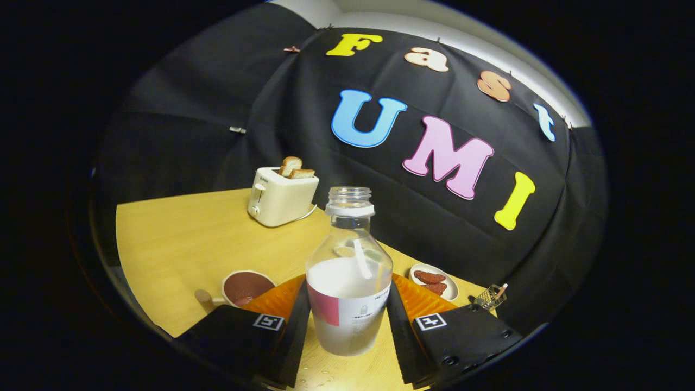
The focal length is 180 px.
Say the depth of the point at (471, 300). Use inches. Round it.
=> approx. 17 inches
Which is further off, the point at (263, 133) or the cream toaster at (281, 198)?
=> the point at (263, 133)
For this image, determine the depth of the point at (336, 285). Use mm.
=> approx. 94 millimeters
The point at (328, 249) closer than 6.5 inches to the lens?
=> yes
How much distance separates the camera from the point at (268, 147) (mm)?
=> approx. 884 millimeters
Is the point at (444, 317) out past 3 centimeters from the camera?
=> yes
